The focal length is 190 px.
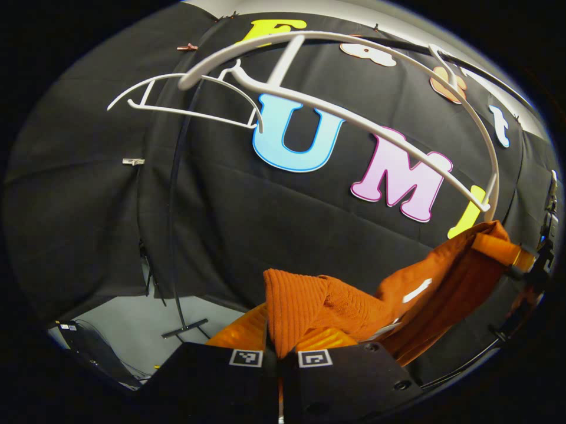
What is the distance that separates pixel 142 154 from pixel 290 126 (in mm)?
659

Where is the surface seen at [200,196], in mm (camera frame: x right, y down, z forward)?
(-321, -68, 685)

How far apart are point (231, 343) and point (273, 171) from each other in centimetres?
55.4

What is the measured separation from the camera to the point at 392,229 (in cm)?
53.8

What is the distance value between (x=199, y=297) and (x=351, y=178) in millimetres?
949

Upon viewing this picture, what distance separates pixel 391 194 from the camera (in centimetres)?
51.6

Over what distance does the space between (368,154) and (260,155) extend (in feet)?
1.11

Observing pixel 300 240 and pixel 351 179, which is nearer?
pixel 351 179

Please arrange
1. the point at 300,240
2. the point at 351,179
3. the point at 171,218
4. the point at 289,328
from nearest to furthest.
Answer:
the point at 289,328 < the point at 171,218 < the point at 351,179 < the point at 300,240

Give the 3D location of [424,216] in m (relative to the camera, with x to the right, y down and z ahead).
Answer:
(0.468, 0.014, 0.497)

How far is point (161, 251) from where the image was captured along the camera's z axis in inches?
29.76

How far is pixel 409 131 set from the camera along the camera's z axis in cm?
47.0

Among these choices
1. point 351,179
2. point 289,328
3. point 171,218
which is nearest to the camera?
point 289,328

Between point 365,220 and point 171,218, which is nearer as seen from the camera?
point 171,218

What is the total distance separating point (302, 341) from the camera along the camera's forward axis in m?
0.08

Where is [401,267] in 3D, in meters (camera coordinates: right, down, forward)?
(0.424, 0.224, 0.552)

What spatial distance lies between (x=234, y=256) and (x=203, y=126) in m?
0.58

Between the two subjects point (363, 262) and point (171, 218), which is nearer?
point (171, 218)

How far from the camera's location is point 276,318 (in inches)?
3.48

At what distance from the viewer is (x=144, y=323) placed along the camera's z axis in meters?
0.62

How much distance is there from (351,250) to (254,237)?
0.34 m

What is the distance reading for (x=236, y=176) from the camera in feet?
2.01

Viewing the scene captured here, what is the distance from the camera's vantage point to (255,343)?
0.07 m
